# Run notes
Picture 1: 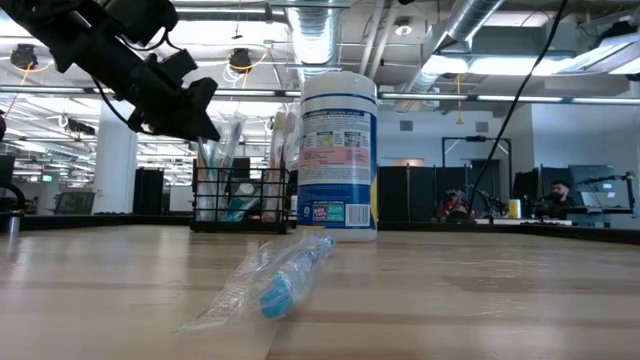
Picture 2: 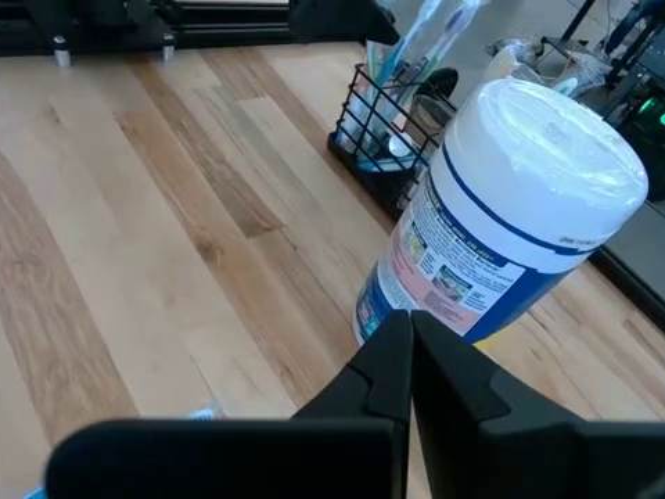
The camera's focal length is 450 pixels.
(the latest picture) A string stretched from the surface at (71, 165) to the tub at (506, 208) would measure 36.0cm.
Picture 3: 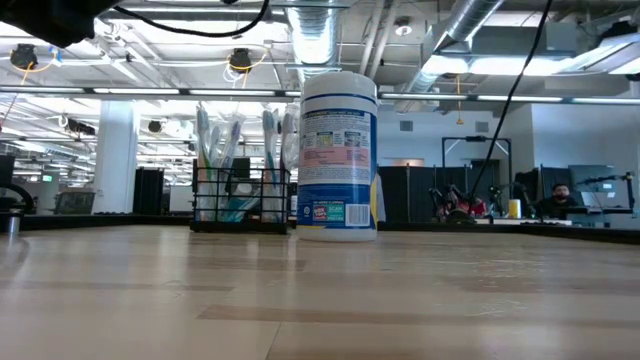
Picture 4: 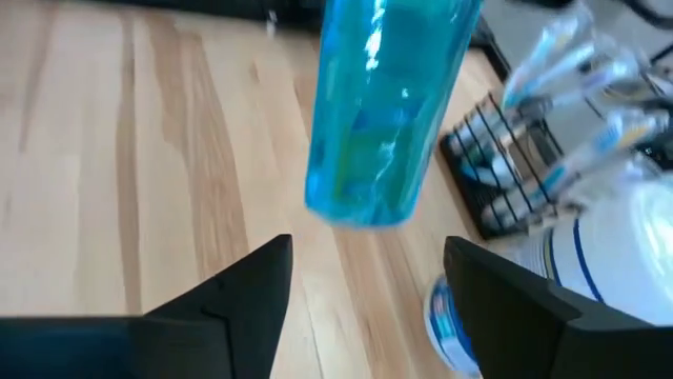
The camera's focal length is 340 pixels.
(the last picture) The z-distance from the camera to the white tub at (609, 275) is 18.6cm.
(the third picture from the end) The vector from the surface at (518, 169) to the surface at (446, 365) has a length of 15.6cm.
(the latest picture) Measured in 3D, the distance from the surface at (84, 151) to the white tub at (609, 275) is 40.7cm.
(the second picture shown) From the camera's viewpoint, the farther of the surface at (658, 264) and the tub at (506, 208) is the surface at (658, 264).
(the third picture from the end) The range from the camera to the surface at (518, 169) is 20.2cm.
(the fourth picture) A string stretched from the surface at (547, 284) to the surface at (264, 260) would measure 6.4cm.
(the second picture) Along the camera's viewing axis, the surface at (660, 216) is 248.5cm out.
